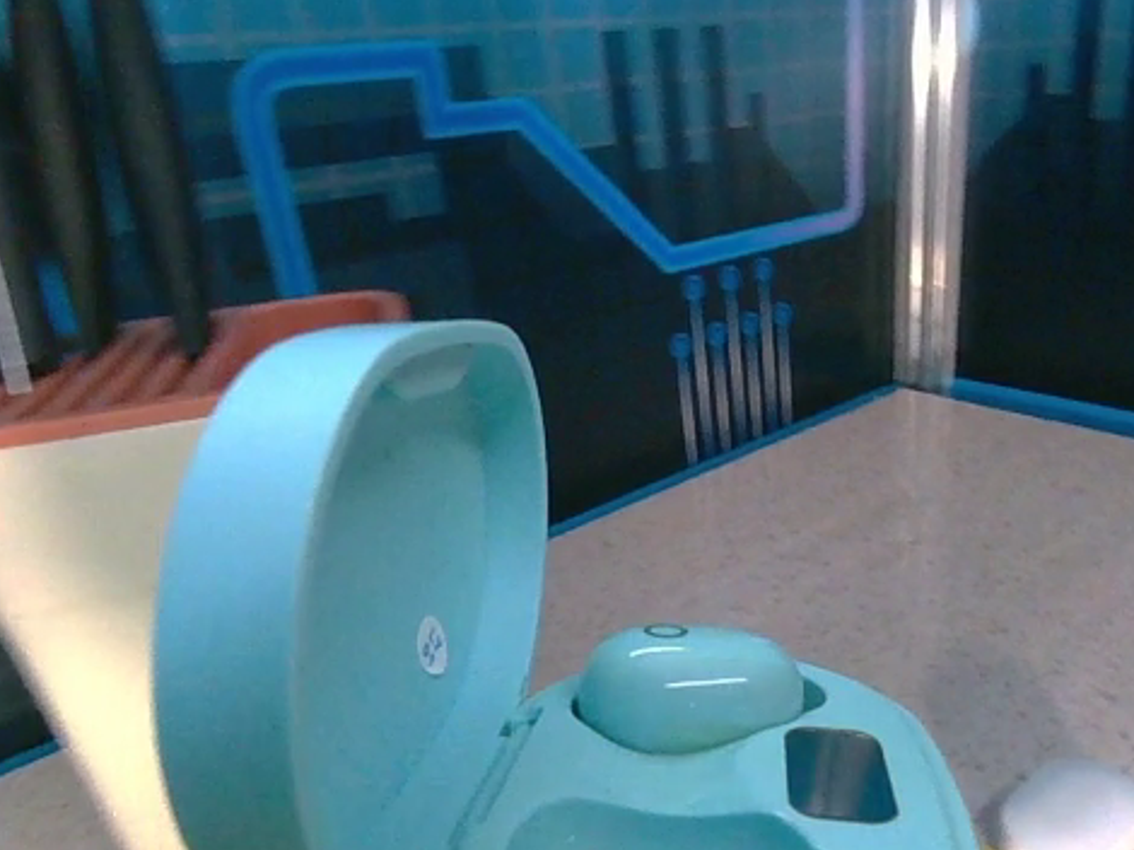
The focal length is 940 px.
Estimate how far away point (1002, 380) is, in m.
0.851
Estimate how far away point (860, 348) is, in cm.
84.5
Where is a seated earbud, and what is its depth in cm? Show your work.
Location: (664, 687)
Opposite edges: (580, 688), (804, 688)
Size in pixels = 804 - 580 = 224 px
True size ≈ 2.1 cm
Distance = focal length · true size / size in pixels = 940 · 2.1 / 224 = 8.8 cm
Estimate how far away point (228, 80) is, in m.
0.455
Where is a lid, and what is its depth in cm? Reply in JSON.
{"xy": [353, 578], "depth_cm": 6.8}
